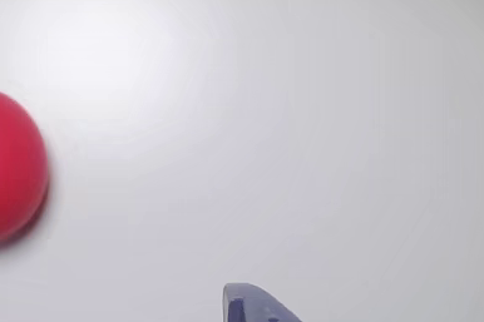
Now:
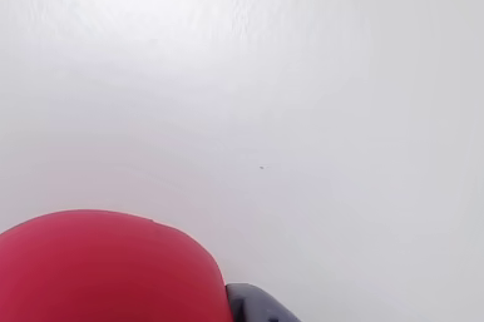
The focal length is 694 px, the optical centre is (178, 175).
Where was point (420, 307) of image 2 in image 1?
[228, 184]
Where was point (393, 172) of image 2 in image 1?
[194, 111]
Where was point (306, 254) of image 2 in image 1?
[153, 162]
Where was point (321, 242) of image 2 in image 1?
[160, 154]
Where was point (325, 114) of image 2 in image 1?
[150, 87]
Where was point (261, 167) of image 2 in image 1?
[120, 120]
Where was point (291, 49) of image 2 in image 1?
[127, 57]
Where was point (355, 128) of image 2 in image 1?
[168, 91]
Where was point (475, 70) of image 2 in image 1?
[237, 47]
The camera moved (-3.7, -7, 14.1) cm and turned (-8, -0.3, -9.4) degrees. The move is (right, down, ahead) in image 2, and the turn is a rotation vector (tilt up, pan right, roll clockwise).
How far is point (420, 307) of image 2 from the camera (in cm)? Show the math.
Same point in image 1: (228, 184)
Lens distortion: too large to triangulate
Depth by eye ≈ 16.7 cm
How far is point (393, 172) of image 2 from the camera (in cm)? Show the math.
Same point in image 1: (194, 111)
Lens distortion: too large to triangulate
Depth by eye ≈ 16.5 cm
